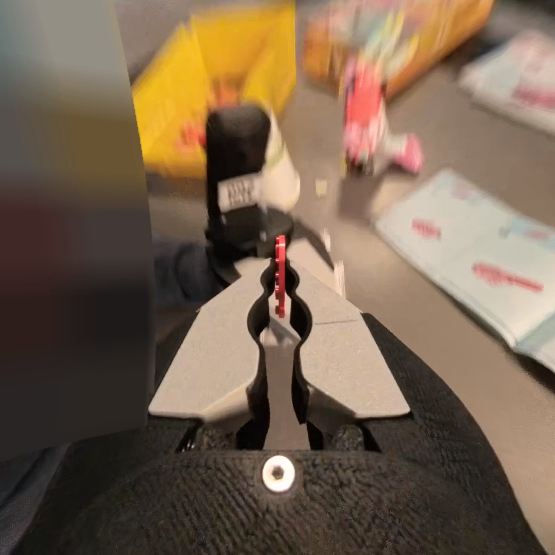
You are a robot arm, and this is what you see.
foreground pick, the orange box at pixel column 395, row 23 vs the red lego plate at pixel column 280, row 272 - the red lego plate
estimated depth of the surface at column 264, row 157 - 20.7 cm
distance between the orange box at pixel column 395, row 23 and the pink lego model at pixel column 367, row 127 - 9.7 cm
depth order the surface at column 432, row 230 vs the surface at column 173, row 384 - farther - the surface at column 432, row 230
